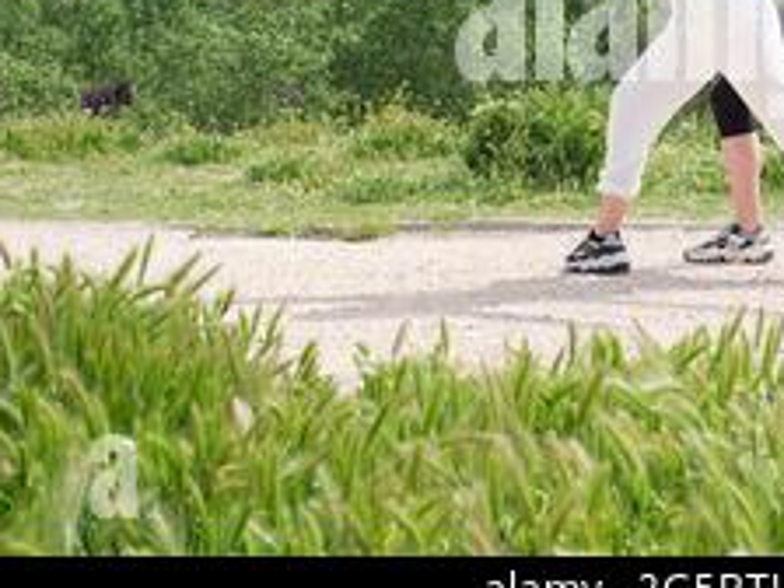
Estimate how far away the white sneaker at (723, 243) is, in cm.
932.8
